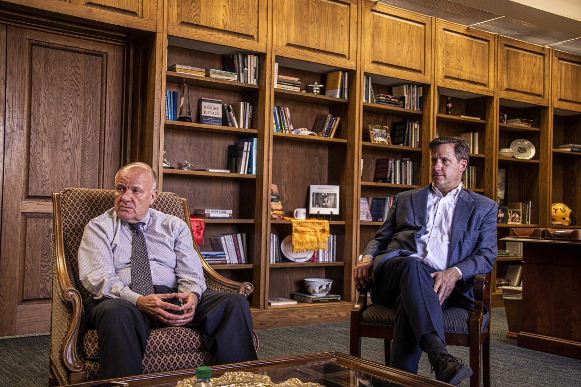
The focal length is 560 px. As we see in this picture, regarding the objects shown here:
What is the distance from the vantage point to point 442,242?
286 centimetres

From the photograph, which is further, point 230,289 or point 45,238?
point 45,238

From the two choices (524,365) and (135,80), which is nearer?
(524,365)

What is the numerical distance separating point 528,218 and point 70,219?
494 cm

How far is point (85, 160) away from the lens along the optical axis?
400 cm

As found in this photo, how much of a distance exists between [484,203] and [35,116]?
293cm

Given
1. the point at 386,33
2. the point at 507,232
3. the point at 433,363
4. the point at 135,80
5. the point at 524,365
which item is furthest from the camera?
the point at 507,232

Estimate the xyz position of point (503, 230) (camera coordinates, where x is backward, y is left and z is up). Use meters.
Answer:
(-5.91, -2.23, -0.38)

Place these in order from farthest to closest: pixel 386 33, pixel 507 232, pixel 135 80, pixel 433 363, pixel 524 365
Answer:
pixel 507 232 → pixel 386 33 → pixel 135 80 → pixel 524 365 → pixel 433 363

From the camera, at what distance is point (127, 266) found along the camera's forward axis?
239cm

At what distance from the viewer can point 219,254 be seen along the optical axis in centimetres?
420

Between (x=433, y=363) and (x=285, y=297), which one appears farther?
(x=285, y=297)

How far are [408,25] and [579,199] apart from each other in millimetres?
3034

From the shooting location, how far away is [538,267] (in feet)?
12.3

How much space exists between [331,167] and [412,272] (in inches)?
103

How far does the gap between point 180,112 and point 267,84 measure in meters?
0.68

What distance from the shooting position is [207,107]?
424 cm

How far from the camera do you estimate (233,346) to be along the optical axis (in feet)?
7.21

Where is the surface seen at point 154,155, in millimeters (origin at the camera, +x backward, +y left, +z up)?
(-3875, 932, 264)

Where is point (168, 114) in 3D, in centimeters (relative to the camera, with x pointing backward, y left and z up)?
(-409, 88, 57)

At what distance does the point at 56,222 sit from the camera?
2416mm

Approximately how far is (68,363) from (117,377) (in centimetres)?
18

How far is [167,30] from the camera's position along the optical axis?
3.89 meters
